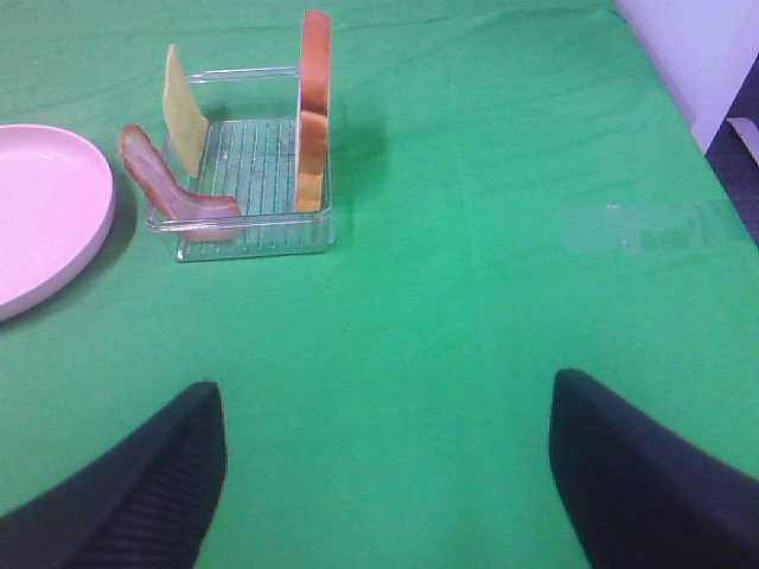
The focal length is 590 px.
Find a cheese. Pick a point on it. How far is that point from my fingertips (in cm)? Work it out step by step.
Where the fingertips would meet: pixel (380, 417), depth ~ 12.0 cm
Cheese: pixel (184, 109), depth ~ 51.5 cm
Ahead = object depth - fingertip depth = 51.5 - 12.0 = 39.5 cm
Right of the fingertips ~ -16.9 cm
Down from the fingertips ~ -16.4 cm
Total distance = sqrt(ahead**2 + right**2 + down**2) = sqrt(39.5**2 + (-16.9)**2 + (-16.4)**2) = 46.0 cm
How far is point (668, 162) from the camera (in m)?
0.516
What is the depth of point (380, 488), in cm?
34.6
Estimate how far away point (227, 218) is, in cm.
43.5
